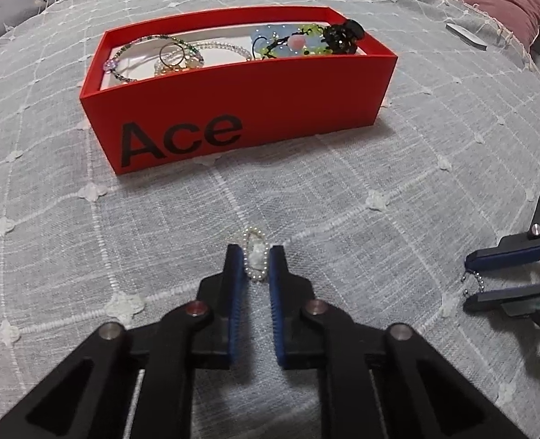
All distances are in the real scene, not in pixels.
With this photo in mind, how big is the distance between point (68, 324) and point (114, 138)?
96mm

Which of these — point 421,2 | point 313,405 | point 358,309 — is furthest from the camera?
point 421,2

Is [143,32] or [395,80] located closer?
[143,32]

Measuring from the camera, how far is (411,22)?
1.175ft

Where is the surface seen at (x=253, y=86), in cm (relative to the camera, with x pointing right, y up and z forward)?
(-0.8, 6.5, 12.6)

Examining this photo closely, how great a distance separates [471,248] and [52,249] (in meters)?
0.23

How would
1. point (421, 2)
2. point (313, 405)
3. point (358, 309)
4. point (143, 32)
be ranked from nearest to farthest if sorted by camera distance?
1. point (313, 405)
2. point (358, 309)
3. point (143, 32)
4. point (421, 2)

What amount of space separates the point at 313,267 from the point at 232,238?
0.128ft

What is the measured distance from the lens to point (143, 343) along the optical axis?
0.07 m

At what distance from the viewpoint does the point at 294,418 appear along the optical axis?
0.292ft

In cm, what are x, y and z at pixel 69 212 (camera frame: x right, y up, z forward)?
(-11.0, 0.1, 12.6)

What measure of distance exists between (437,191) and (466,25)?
1.946ft

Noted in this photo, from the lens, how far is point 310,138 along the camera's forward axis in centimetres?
17.0

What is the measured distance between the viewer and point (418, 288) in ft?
0.39

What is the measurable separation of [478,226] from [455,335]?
73mm

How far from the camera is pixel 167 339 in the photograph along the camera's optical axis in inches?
2.65

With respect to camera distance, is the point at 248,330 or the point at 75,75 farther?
the point at 75,75

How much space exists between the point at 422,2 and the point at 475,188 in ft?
1.88

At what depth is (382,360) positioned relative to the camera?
0.07 meters

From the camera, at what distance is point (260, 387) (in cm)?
9.6

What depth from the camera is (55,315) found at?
0.10m

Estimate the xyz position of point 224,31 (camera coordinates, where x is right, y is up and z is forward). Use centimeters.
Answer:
(-3.1, 13.4, 16.6)

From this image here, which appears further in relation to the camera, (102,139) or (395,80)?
(395,80)
